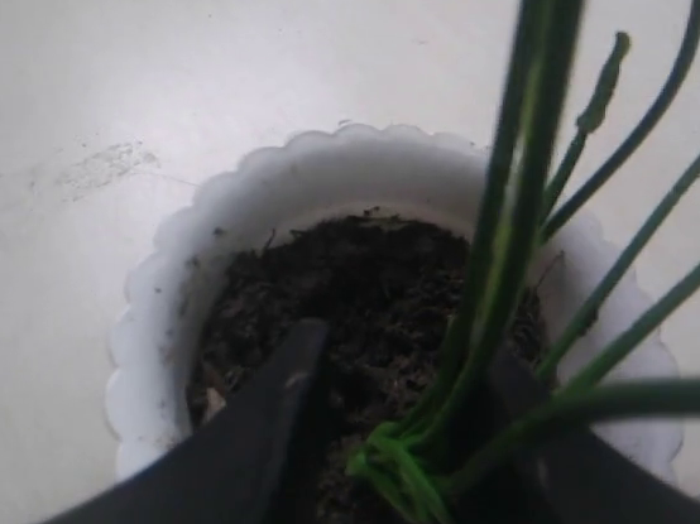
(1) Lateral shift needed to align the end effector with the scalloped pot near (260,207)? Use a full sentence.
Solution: The sideways correction needed to align the end effector with the scalloped pot near (260,207) is 3.0 cm left.
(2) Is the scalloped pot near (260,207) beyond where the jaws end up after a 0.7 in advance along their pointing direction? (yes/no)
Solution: Yes
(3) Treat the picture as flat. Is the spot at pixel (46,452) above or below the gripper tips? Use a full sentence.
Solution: The spot at pixel (46,452) appears below the gripper tips in the picture.
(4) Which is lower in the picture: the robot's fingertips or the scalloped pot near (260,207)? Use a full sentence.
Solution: In the picture, the robot's fingertips appear lower than the scalloped pot near (260,207).
